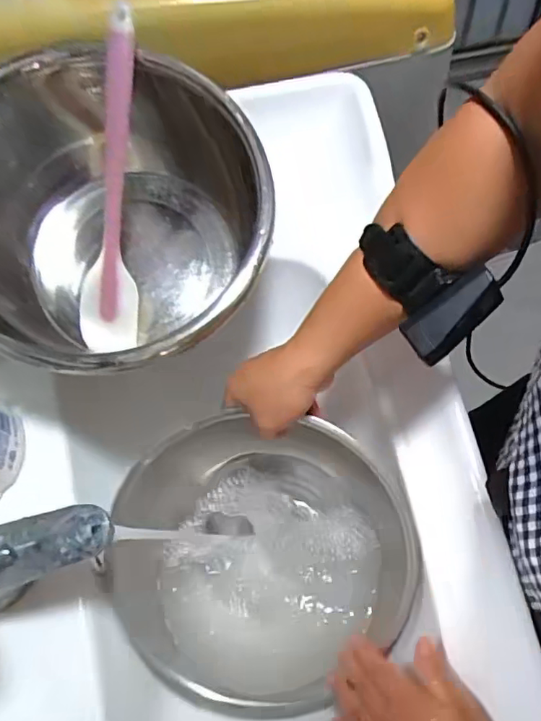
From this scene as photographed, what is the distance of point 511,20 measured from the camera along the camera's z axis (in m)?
1.501

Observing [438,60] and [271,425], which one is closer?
[271,425]

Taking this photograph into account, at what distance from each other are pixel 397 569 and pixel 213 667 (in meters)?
0.193

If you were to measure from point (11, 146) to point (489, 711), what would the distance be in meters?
0.580

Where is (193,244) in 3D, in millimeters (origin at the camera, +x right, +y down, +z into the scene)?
(-68, -105, 586)

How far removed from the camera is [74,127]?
506 mm

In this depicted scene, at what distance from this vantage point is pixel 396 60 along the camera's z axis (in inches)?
25.98

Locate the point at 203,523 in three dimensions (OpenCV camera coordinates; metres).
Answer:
(-0.062, 0.167, 0.532)

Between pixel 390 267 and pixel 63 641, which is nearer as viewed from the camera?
pixel 390 267

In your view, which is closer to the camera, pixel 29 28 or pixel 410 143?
pixel 29 28

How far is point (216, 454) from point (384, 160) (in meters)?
0.342

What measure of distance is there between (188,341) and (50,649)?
0.287 m

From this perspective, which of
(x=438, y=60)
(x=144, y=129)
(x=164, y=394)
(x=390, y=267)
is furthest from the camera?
(x=438, y=60)

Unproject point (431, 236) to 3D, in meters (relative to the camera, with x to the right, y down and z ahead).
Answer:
(0.109, -0.076, 0.361)

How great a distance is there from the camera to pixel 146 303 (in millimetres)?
557

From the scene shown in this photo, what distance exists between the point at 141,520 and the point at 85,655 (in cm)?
12.4

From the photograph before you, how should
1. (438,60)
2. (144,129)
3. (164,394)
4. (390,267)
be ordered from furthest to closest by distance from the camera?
(438,60), (164,394), (144,129), (390,267)

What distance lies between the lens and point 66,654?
0.457 m

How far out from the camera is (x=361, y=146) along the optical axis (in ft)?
1.908

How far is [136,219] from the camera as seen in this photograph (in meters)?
0.591

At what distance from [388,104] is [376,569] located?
1.748 feet

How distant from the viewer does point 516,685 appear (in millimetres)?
355

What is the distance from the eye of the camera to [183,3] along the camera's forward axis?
60.6 centimetres
